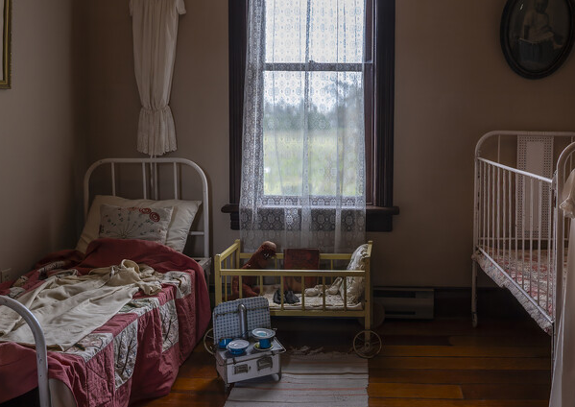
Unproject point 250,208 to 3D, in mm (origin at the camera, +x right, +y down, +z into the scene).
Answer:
(-213, 31, 4474)

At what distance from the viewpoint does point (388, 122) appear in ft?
15.0

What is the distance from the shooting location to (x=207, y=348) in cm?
381

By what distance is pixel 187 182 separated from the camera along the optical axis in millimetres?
4687

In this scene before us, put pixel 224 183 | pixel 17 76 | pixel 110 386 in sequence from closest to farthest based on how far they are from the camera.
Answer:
pixel 110 386
pixel 17 76
pixel 224 183

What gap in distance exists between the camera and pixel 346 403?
3227 millimetres

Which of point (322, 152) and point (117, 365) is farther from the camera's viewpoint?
point (322, 152)

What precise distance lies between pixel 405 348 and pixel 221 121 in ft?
5.56

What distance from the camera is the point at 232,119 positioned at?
4.62 meters

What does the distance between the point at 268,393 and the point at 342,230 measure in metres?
1.34

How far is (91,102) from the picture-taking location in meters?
4.75

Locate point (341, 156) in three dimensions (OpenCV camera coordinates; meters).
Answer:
(0.30, -0.26, 4.43)

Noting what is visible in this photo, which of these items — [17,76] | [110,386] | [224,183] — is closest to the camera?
[110,386]

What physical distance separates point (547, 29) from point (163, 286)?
2.58 metres

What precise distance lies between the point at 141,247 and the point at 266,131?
100cm

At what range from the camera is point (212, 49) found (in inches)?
182

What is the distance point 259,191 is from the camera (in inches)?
177

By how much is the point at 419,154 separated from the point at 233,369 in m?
1.88

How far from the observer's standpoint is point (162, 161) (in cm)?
458

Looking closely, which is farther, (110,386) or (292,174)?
(292,174)

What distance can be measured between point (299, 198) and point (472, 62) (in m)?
1.26

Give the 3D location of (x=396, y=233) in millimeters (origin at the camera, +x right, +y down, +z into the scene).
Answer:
(645, 180, 4658)
